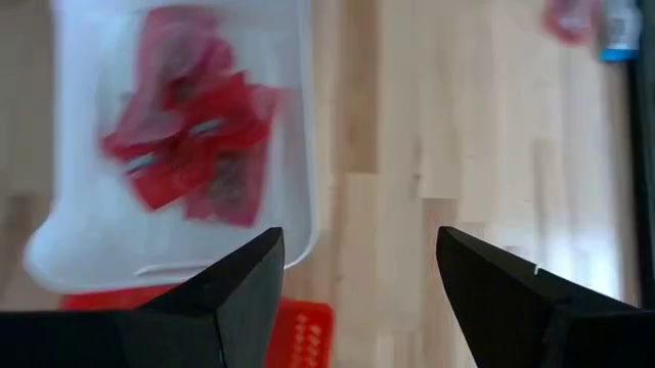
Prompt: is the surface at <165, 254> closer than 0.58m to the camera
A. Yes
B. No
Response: A

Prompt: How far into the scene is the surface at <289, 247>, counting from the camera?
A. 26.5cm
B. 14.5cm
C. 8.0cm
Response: A

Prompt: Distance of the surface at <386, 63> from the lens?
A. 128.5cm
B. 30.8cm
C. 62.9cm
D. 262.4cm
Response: B

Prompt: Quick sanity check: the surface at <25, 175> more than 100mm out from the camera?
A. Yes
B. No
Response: A

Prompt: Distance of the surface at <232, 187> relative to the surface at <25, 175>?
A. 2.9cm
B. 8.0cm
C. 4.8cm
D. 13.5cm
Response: D

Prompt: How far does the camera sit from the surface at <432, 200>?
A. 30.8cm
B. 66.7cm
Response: A

